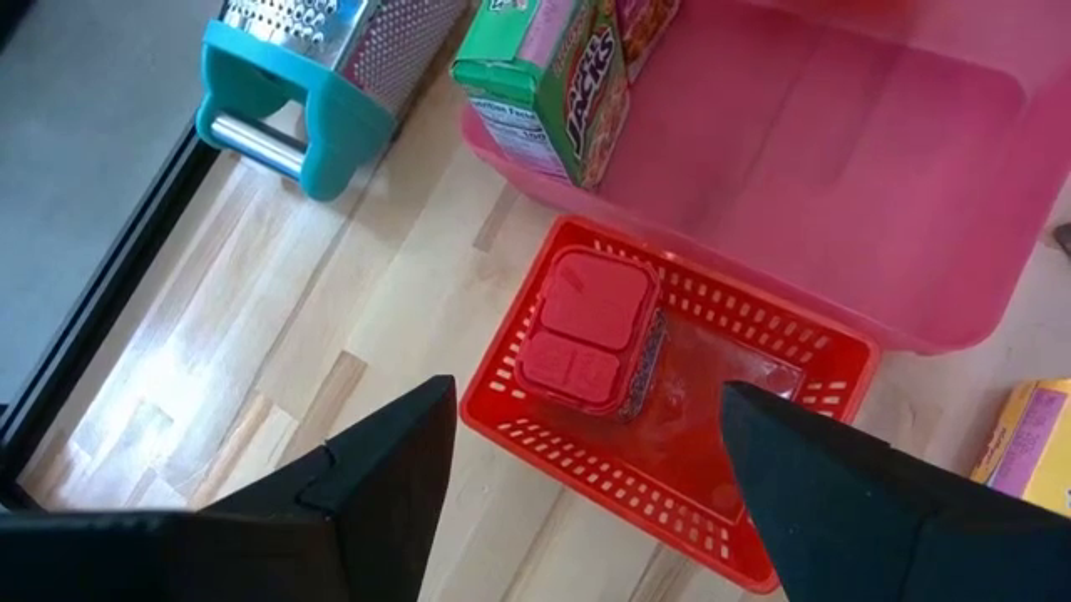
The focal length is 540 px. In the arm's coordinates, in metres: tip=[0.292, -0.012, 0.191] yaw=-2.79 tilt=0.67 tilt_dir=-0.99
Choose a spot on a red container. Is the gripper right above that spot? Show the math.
Red container: at (586, 326)
Going straight down, the gripper lands at: (626, 447)
Offset right in the image ≈ -0.011 m
Offset up in the image ≈ 0.043 m
Image right, in the arm's axes = (cos(yaw), sin(yaw)) = (cos(-2.79), sin(-2.79)) = (-0.939, -0.344)
Image up, in the arm's axes = (-sin(yaw), cos(yaw)) = (0.344, -0.939)
Move = offset right × image right + offset up × image up = -0.011 × (-0.939, -0.344) + 0.043 × (0.344, -0.939) = (0.025, -0.037) m
Goal = tip + move = (0.292, -0.012) + (0.025, -0.037) = (0.317, -0.049) m
Length of the move = √(0.025² + (-0.037)²) = 0.045 m
Lined up (within 0.02 m)? 0.045 ≥ 0.02, so no
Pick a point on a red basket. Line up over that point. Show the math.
Red basket: at (553, 442)
Going straight down, the gripper lands at: (626, 447)
Offset right in the image ≈ -0.036 m
Offset up in the image ≈ 0.003 m
Image right, in the arm's axes = (cos(yaw), sin(yaw)) = (cos(-2.79), sin(-2.79)) = (-0.939, -0.344)
Image up, in the arm's axes = (-sin(yaw), cos(yaw)) = (0.344, -0.939)
Move = offset right × image right + offset up × image up = -0.036 × (-0.939, -0.344) + 0.003 × (0.344, -0.939) = (0.035, 0.010) m
Goal = tip + move = (0.292, -0.012) + (0.035, 0.010) = (0.327, -0.002) m
Length of the move = √(0.035² + 0.010²) = 0.036 m
Already lined up (within 0.02 m)? 0.036 ≥ 0.02, so no
